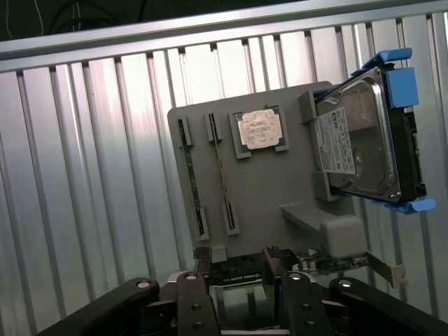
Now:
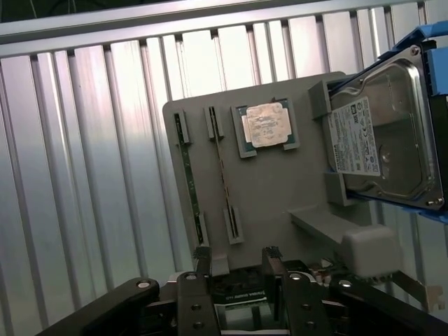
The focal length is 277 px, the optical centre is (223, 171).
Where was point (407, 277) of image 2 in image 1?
[375, 259]
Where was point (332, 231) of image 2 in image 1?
[314, 221]
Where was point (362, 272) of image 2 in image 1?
[335, 254]
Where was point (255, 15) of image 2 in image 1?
[249, 30]
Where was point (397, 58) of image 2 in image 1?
[364, 76]
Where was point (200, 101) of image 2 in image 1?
[201, 107]
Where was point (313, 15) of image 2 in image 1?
[302, 31]
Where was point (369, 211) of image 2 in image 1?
[353, 206]
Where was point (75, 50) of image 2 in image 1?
[90, 62]
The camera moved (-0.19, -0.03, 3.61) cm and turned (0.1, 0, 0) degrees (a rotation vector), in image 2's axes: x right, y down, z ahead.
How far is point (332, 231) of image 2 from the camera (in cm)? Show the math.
Match in image 1: (314, 221)
Lens distortion: small
Corrected for the turn = (314, 221) rotated by (-0.1, 0, 0) degrees = (314, 221)
Shift in x = 314 − 332 = -18 px
Pixels from centre = 314 − 223 = 91 px
Depth = (focal length × move right − pixels from centre × move ahead) / shift = (277 × (-0.19) − 91 × 3.61) / (-18) = (-52.63 − 328.51) / (-18) = -381.14 / (-18) = 21.2 cm
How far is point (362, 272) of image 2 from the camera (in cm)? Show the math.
Match in image 1: (335, 254)
Lens distortion: small
Corrected for the turn = (335, 254) rotated by (-0.1, 0, 0) degrees = (335, 255)
Shift in x = 335 − 362 = -27 px
Pixels from centre = 335 − 223 = 112 px
Depth = (focal length × move right − pixels from centre × move ahead) / shift = (277 × (-0.19) − 112 × 3.61) / (-27) = (-52.63 − 404.32) / (-27) = -456.95 / (-27) = 16.9 cm
